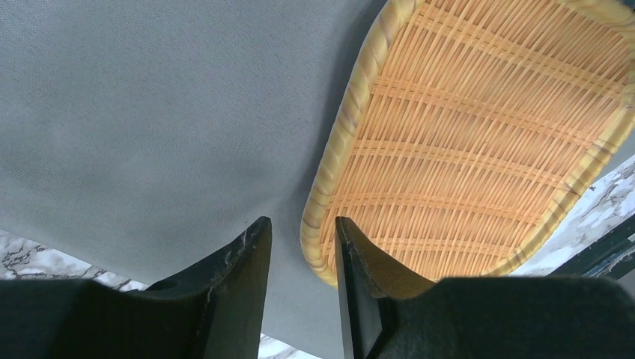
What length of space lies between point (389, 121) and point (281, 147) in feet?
0.188

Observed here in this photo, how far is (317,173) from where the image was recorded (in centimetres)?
16.4

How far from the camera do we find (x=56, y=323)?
3.1 centimetres

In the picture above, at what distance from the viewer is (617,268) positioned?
0.387m

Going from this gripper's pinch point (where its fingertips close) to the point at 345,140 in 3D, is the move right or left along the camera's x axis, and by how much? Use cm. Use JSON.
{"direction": "right", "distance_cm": 1.9}

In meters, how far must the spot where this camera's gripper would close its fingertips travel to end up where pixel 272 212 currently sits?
0.046

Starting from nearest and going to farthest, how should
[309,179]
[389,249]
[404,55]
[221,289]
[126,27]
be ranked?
[221,289] < [126,27] < [404,55] < [309,179] < [389,249]

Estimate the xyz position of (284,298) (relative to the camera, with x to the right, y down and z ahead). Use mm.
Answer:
(-26, 85, 238)

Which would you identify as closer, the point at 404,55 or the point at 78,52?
the point at 78,52

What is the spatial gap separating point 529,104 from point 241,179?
0.171 m

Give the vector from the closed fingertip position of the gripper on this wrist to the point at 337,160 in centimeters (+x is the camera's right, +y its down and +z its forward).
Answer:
(1.5, -3.0, 0.9)

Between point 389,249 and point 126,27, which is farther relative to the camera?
point 389,249

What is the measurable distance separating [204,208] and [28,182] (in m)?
0.079

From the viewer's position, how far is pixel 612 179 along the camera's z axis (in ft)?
0.956

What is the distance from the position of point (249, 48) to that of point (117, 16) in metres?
0.050

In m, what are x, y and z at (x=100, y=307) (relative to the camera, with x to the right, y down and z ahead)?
(-0.025, 0.014, 0.037)

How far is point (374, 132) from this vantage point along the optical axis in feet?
0.551

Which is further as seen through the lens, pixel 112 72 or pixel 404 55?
pixel 404 55

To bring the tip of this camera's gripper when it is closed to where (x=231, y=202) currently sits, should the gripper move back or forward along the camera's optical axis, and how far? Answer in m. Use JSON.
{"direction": "forward", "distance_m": 0.032}

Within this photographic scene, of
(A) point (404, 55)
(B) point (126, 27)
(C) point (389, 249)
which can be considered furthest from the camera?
(C) point (389, 249)

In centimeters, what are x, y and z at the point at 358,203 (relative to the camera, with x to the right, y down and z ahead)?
(2.2, 1.2, 18.8)

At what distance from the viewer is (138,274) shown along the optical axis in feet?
0.630

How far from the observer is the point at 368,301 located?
2.58 inches

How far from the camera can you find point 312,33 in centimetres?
14.5

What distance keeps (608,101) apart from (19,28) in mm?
298

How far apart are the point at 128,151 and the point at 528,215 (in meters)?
0.261

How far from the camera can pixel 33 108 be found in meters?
0.131
